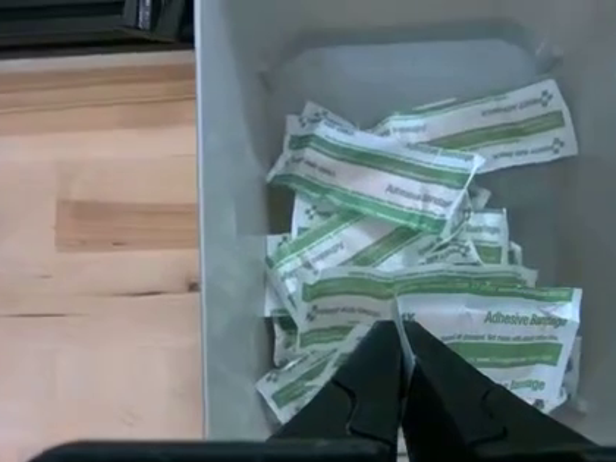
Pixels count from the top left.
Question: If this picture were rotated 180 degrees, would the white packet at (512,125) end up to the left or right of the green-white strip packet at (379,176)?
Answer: left

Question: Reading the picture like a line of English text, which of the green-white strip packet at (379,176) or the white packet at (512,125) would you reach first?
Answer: the green-white strip packet

